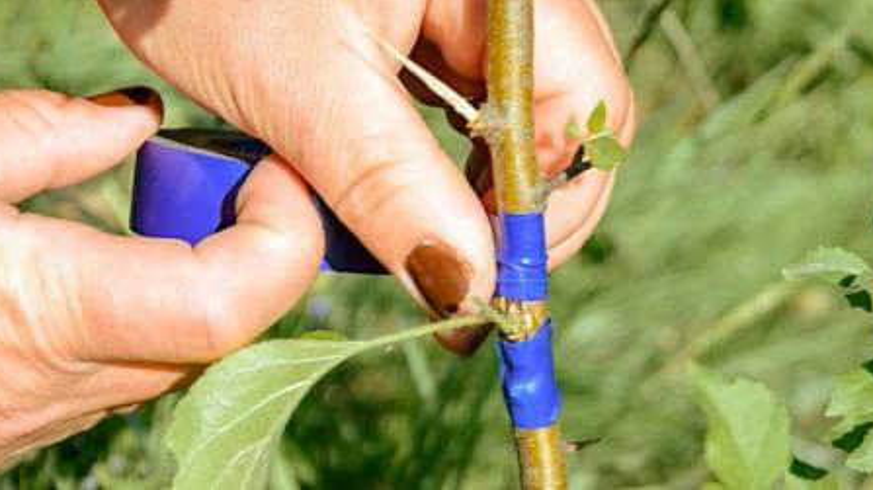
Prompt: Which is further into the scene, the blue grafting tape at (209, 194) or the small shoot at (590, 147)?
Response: I think the blue grafting tape.

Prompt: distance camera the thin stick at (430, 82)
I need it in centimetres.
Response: About 46.4 cm from the camera.

